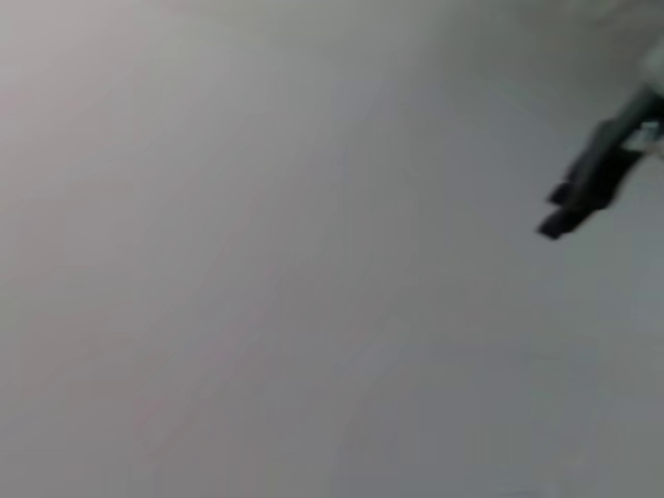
In camera coordinates, the surface at (325, 478) has a depth of 0.552 m.
In camera coordinates, the surface at (587, 236) has a depth of 0.652 m.
In camera coordinates, the surface at (321, 416) has a depth of 0.563 m.
In camera coordinates, the surface at (398, 312) has a depth of 0.608 m.
